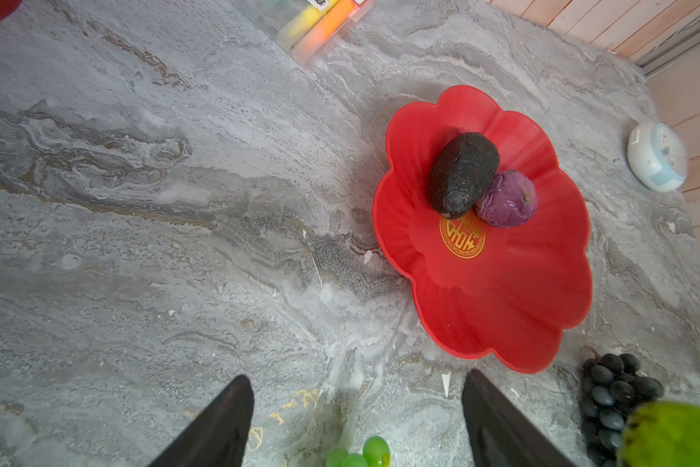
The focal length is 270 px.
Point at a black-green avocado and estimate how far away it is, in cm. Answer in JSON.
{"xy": [466, 165], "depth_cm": 24.6}
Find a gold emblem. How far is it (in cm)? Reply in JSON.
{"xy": [463, 232], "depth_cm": 29.1}
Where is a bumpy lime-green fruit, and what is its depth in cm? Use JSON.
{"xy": [672, 434], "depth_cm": 14.2}
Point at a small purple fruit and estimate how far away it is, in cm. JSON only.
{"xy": [506, 205], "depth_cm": 26.1}
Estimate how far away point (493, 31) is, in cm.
39.9
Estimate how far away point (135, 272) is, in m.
0.191
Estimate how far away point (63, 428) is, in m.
0.162
